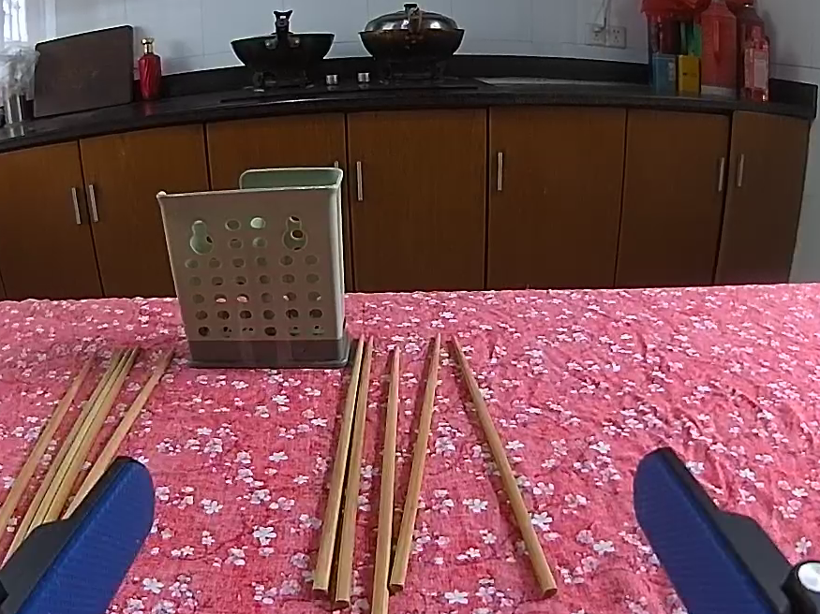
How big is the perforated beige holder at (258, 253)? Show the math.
True span ≈ 15.4 cm
Opposite edges: (249, 171), (257, 367)
Span in pixels = √((257 − 249)² + (367 − 171)²) = 196 px
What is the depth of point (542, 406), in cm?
38.8
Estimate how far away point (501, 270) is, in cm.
165.3
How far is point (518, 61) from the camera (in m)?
1.952
